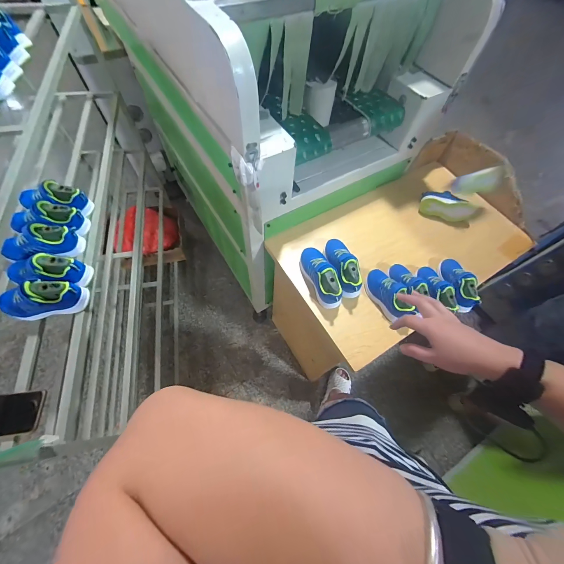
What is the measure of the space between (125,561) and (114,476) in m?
0.04

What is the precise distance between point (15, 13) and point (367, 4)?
3.210 feet

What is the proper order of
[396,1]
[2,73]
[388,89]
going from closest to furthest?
[2,73] < [396,1] < [388,89]

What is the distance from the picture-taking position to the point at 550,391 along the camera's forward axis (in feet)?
1.03

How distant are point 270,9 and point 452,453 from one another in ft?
5.40

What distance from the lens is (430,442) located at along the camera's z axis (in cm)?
120.2

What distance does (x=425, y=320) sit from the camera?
40.1 cm

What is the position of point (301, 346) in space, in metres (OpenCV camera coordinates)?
(0.087, 0.282, 1.126)

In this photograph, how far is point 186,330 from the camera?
138.7 cm

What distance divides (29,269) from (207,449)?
65.8 cm

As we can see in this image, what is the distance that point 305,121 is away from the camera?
0.71 meters

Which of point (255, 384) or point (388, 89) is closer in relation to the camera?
point (388, 89)

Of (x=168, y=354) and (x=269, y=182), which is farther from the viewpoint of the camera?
(x=168, y=354)

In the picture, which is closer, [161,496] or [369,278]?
[161,496]

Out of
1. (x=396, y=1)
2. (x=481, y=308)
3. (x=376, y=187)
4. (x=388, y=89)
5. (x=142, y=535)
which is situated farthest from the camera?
(x=481, y=308)

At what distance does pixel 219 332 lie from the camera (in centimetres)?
140.4

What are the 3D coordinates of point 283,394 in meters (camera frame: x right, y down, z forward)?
(0.009, 0.557, 1.282)

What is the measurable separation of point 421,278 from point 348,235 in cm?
28.0

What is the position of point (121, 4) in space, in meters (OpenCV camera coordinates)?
(-0.498, -0.860, 0.802)

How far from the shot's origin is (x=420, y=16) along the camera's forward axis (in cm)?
66.1

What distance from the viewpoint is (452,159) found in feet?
3.17

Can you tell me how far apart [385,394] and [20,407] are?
1407mm

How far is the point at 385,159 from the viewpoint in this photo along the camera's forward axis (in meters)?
0.87
